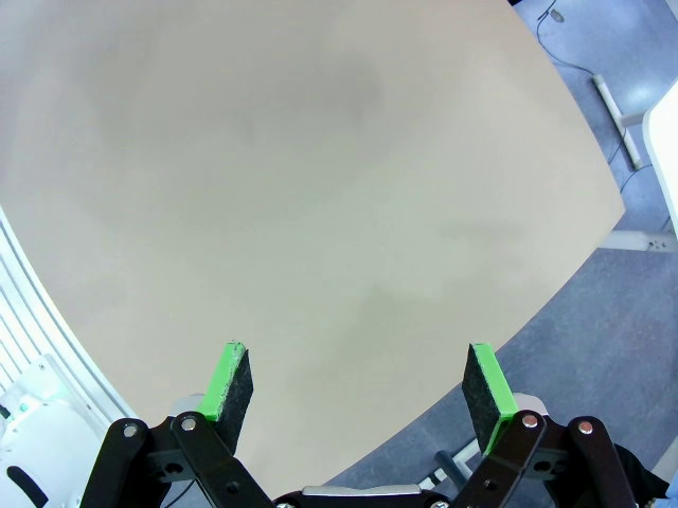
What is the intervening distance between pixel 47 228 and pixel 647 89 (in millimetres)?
2518

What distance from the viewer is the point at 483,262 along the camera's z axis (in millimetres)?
371

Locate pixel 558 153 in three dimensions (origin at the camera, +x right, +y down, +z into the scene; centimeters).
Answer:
(25.1, -12.7, 38.0)

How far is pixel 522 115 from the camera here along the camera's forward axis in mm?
369

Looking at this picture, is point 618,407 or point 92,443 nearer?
point 92,443

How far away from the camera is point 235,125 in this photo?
0.319 metres

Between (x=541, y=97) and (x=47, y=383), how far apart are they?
2.457 feet

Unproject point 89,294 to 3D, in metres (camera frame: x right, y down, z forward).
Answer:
(-0.232, 0.028, 0.305)

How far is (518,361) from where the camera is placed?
1.406 meters

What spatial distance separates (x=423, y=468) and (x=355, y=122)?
143.2 cm

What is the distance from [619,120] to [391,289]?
1.808 meters

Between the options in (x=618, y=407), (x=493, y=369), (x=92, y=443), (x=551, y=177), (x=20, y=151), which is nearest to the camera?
(x=493, y=369)

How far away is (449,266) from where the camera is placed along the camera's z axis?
36.4cm

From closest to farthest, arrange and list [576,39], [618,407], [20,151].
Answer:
[20,151] < [576,39] < [618,407]

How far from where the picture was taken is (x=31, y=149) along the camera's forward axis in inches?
11.07

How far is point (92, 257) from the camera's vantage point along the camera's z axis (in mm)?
303

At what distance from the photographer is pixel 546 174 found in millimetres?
378

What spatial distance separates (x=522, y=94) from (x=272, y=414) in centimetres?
42.7

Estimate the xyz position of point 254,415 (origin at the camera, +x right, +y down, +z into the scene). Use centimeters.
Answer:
(-8.0, 14.3, 34.1)

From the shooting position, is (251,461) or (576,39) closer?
(251,461)

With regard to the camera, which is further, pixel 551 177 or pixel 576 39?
pixel 576 39

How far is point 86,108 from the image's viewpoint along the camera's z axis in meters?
0.290

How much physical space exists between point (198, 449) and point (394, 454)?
4.760ft
